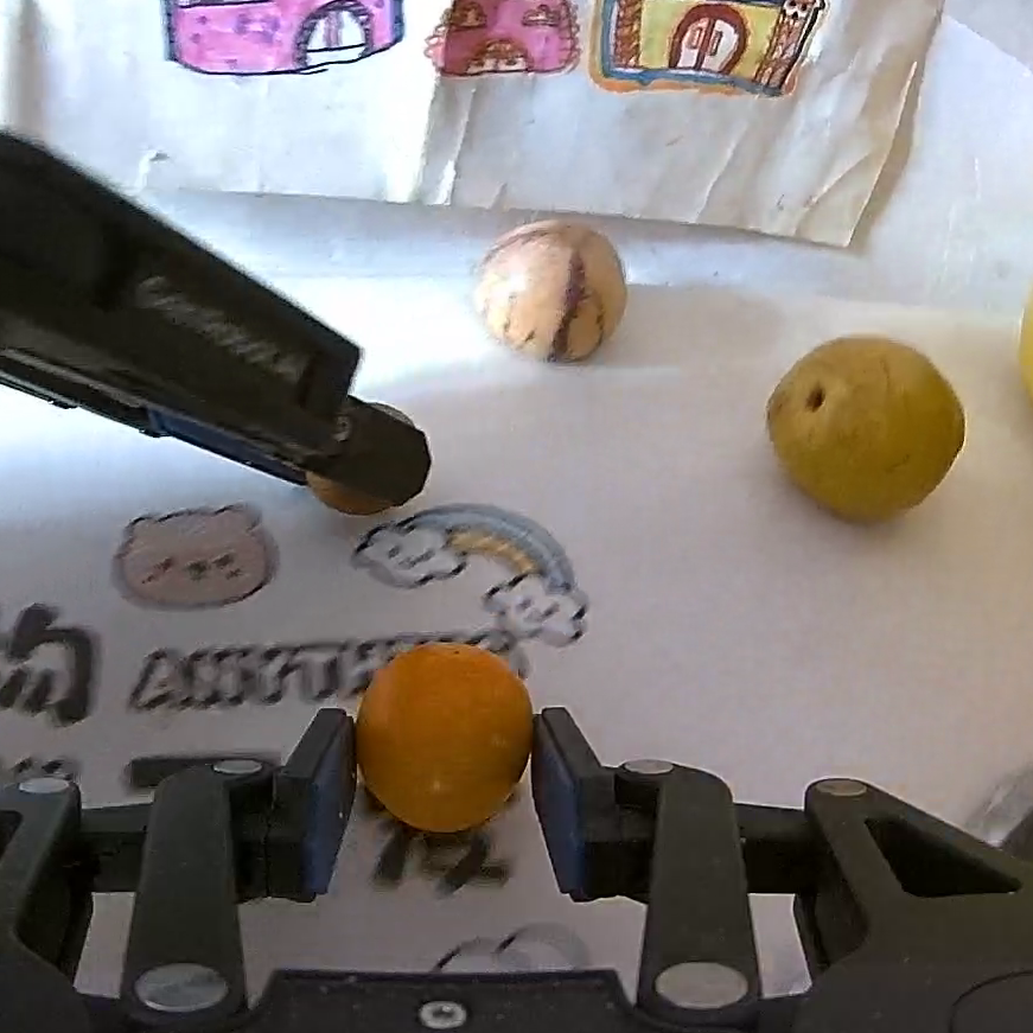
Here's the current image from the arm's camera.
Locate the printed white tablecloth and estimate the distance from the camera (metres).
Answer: (731, 650), 0.21m
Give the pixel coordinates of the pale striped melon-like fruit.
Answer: (552, 287)
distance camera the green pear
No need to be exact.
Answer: around 0.22m
